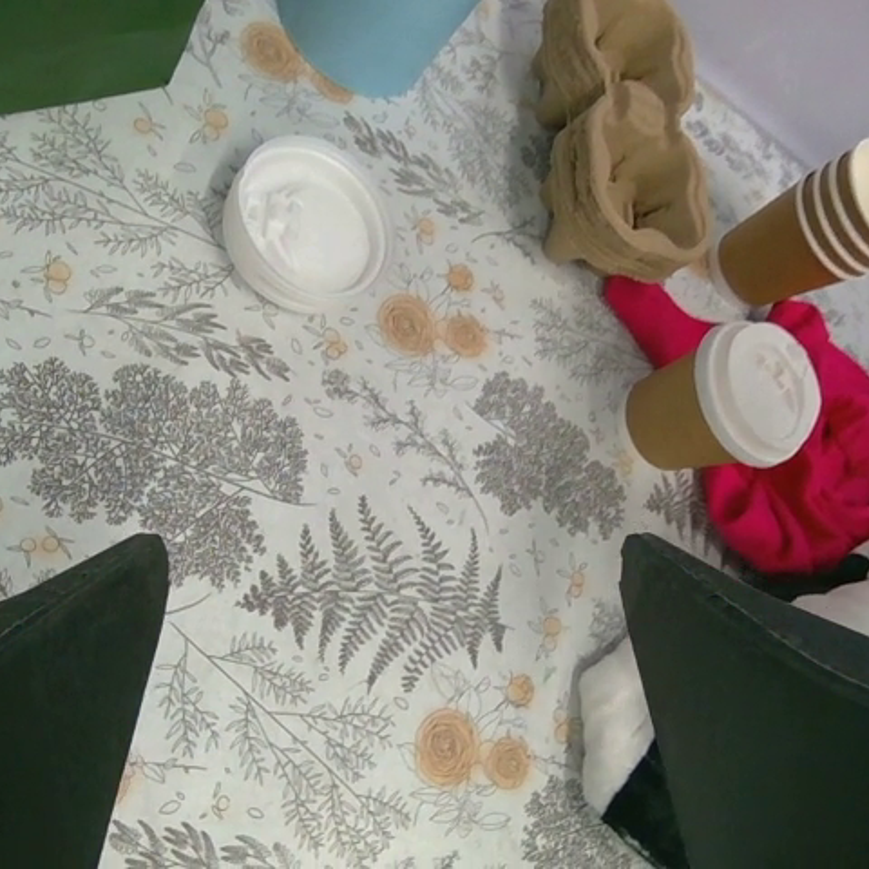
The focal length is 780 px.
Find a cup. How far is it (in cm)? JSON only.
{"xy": [723, 408], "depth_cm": 44.7}
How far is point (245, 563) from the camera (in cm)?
38.4
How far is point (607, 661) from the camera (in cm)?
46.8
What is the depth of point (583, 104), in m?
0.51
